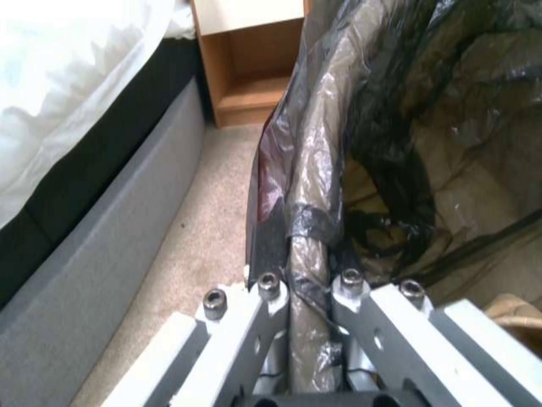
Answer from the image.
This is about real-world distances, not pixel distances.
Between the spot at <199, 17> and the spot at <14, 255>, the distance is eighty centimetres.
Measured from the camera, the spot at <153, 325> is fifty-nine centimetres away.
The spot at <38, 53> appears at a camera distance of forty centimetres.
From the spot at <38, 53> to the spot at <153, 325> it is forty-two centimetres.
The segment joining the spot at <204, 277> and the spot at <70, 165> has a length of thirty-two centimetres.
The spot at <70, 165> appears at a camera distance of forty-eight centimetres.
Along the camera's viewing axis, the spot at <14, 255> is forty centimetres out.
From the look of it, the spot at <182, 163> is eighty-four centimetres from the camera.
